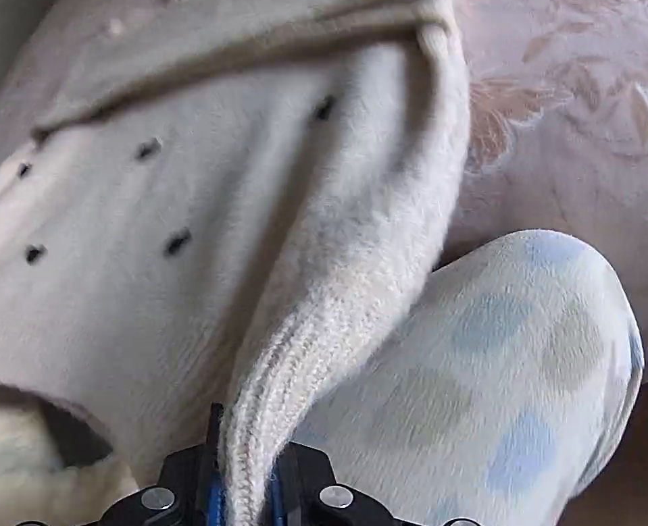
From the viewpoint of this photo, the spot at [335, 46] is 27 cm away.
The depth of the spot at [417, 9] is 25 cm.
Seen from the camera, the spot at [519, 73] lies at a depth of 25 cm.
